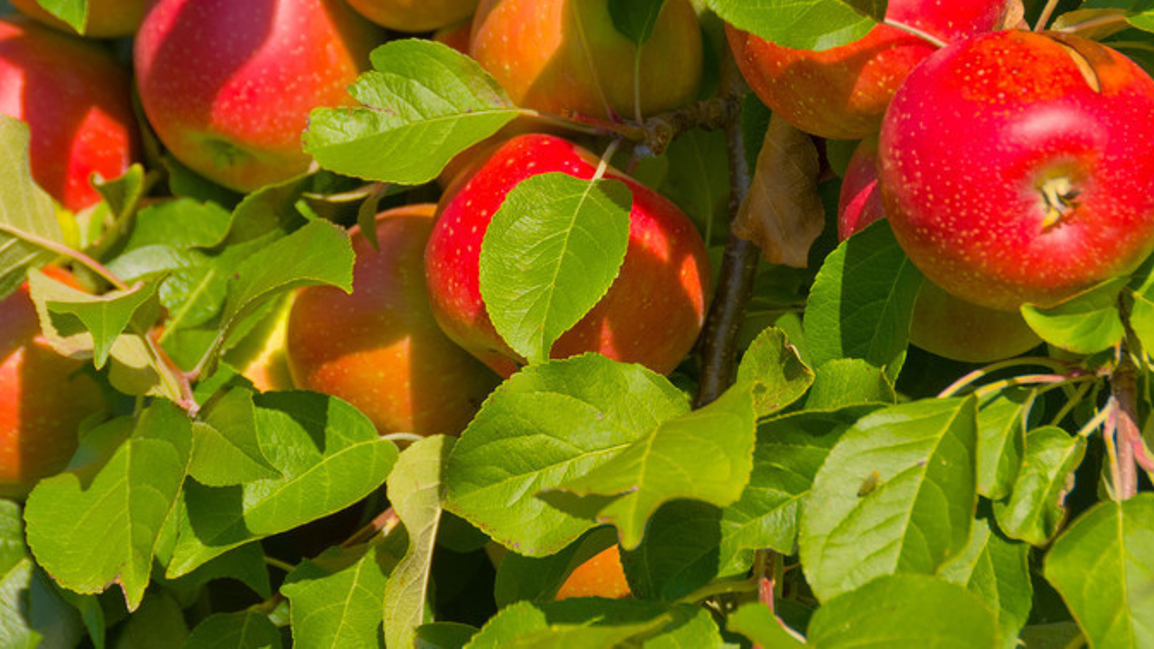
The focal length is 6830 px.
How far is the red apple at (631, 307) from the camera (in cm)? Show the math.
Endpoints: (425, 254), (707, 254)
True size ≈ 7.9 cm
Size in the image = 707 − 425 = 282 px
Depth = focal length × true size / size in the image = 6830 × 7.9 / 282 = 191.3 cm
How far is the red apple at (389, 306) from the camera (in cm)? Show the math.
Endpoints: (390, 209), (390, 435)
True size ≈ 6.5 cm
Size in the image = 435 − 209 = 226 px
Depth = focal length × true size / size in the image = 6830 × 6.5 / 226 = 196.4 cm
